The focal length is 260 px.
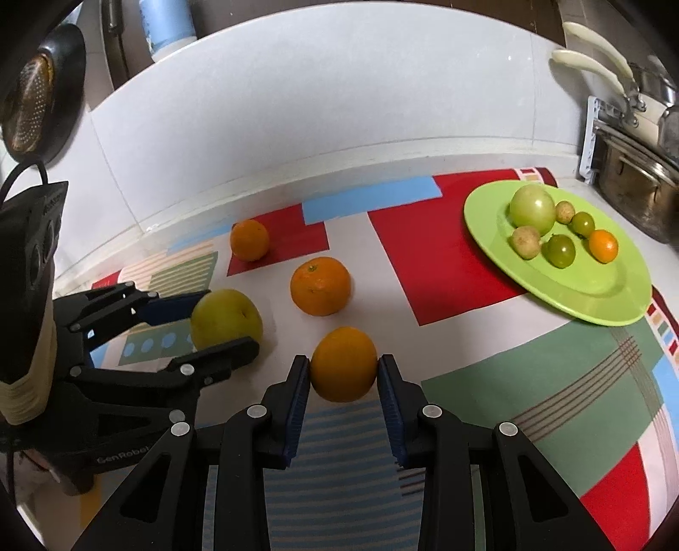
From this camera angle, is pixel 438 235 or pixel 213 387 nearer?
pixel 213 387

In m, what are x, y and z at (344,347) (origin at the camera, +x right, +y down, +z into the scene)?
(0.001, 0.024, 0.114)

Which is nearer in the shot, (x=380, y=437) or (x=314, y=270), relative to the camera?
(x=380, y=437)

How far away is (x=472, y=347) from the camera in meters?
0.145

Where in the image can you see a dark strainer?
(38, 98)

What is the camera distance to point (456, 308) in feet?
0.552

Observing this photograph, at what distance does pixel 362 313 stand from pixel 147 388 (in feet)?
0.460

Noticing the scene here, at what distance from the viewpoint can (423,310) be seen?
0.172 m

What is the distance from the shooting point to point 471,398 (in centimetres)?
12.4

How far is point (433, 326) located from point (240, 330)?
12.0cm

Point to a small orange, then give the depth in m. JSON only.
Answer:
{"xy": [343, 366], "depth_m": 0.109}

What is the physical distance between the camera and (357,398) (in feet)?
0.377

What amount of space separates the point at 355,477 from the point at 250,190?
0.293 metres

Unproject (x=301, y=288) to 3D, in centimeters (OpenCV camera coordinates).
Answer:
(-2.7, -0.2, 17.0)

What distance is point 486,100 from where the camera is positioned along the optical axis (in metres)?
0.232

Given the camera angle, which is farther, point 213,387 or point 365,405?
point 213,387

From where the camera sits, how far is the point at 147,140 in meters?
0.204

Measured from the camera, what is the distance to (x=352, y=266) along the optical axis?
21.7cm

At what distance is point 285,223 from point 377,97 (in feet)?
0.584
